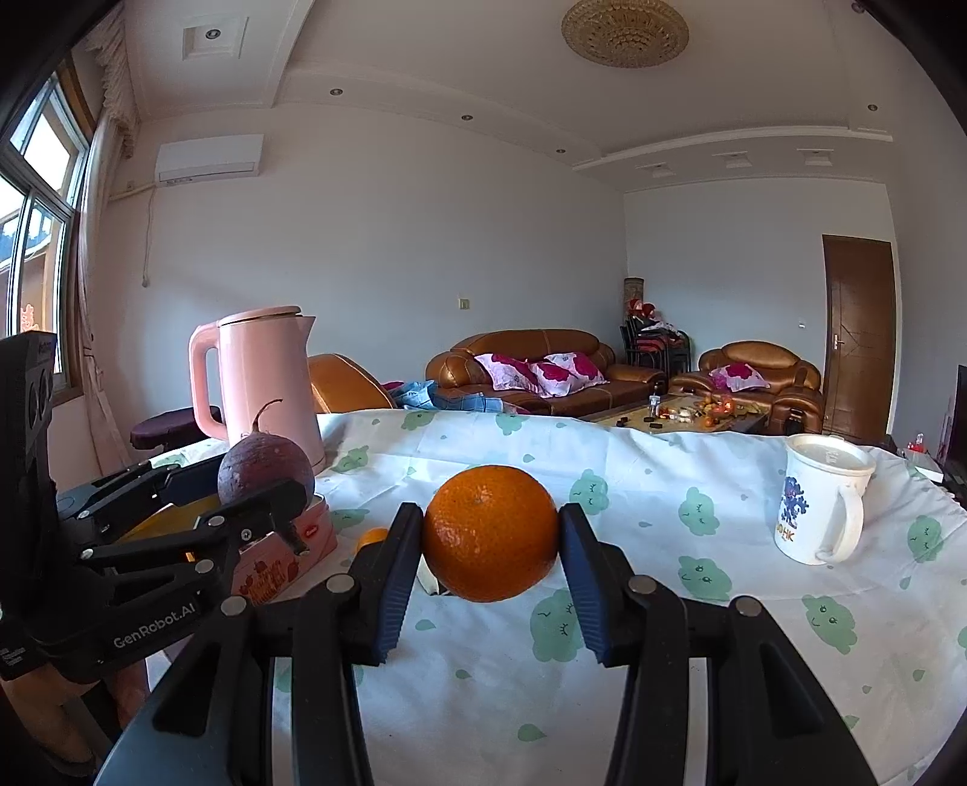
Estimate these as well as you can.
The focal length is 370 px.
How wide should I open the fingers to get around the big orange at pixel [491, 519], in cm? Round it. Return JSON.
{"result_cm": 4}
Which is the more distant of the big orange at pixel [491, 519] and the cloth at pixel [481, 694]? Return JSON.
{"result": "cloth"}
